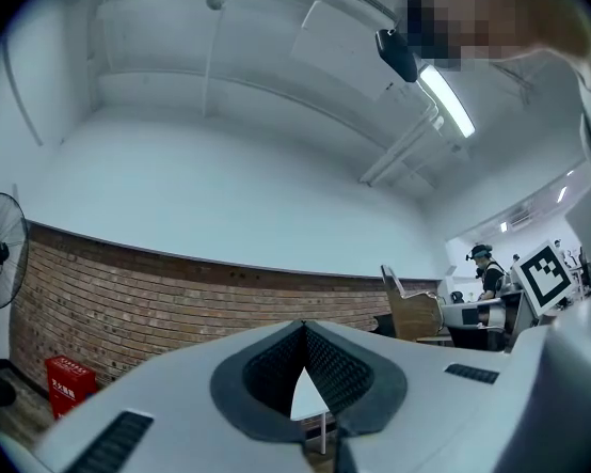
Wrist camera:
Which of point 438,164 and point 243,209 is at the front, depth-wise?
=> Point 243,209 is nearer the lens.
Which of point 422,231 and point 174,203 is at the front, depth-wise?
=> Point 174,203 is nearer the lens.
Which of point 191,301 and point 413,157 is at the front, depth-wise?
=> Point 191,301 is nearer the lens.
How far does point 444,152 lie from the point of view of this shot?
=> It's about 6.9 feet away.
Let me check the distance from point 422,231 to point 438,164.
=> Estimated: 4.7 feet.
